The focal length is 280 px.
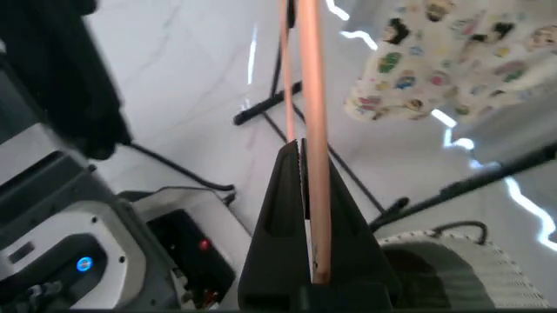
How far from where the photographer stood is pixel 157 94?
4.235 feet

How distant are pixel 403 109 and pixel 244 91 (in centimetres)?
85.4

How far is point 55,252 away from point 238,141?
3.106ft

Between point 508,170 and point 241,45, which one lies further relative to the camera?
point 241,45

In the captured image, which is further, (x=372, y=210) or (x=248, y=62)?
(x=248, y=62)

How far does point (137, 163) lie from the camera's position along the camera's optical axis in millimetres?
1149

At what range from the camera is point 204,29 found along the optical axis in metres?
1.483

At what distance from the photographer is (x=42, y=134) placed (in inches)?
14.46

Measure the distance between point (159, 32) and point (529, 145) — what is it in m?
1.791

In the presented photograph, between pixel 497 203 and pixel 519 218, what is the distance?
0.110 metres

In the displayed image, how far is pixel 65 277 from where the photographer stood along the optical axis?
1.125 ft

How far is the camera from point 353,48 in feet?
5.142

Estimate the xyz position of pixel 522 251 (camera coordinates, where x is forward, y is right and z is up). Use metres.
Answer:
(1.220, 1.075, -0.414)

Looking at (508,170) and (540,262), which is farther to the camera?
(540,262)

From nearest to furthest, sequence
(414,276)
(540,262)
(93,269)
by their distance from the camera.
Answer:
(93,269), (414,276), (540,262)

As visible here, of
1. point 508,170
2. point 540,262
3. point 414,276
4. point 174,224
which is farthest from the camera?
point 540,262

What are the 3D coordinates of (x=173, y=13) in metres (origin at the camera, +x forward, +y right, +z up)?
(1.497, -0.552, 0.769)

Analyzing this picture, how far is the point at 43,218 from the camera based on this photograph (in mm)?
361

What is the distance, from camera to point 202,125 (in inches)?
49.86

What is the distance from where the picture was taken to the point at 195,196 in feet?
2.937

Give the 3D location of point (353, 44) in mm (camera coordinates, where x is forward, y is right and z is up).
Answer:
(1579, 431, 632)

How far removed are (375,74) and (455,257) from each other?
678 millimetres

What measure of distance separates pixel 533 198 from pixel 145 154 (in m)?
1.757
